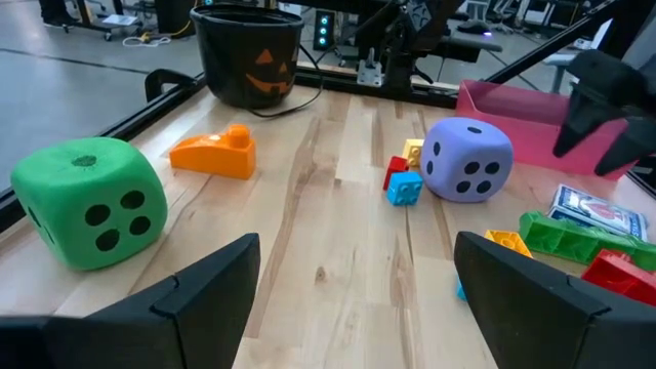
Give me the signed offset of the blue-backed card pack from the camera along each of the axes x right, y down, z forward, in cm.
(28.8, 2.4, 38.0)
